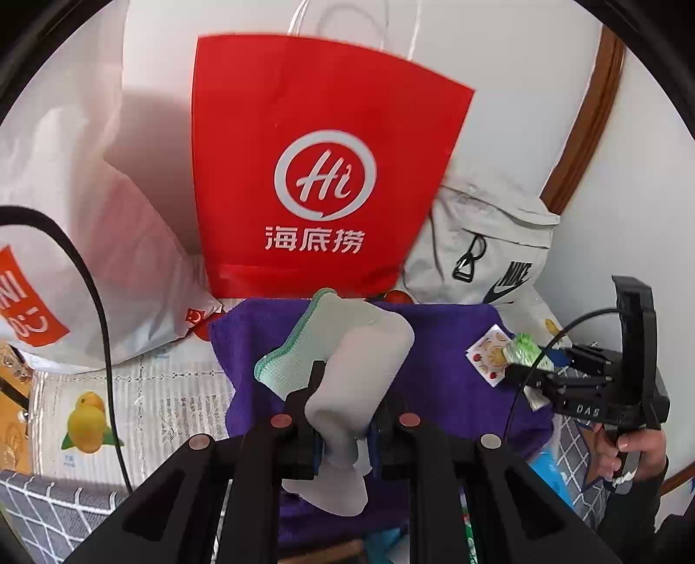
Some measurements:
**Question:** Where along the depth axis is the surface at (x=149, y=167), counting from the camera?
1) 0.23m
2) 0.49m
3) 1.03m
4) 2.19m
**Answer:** 1)

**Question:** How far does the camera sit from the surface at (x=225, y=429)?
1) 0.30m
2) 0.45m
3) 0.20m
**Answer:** 3)

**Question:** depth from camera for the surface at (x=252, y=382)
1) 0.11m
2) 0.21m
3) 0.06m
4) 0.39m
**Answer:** 2)

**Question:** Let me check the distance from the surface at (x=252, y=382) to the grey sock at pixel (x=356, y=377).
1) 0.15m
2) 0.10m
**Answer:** 1)

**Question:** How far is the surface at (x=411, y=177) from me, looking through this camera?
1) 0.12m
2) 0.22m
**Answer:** 2)

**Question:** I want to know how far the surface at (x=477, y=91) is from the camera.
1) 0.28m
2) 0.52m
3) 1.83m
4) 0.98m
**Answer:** 1)

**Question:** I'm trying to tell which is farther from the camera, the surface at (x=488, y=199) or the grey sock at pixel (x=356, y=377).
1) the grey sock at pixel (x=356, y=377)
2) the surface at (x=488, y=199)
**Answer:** 2)

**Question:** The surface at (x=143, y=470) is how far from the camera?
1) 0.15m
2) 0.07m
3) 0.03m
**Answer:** 1)

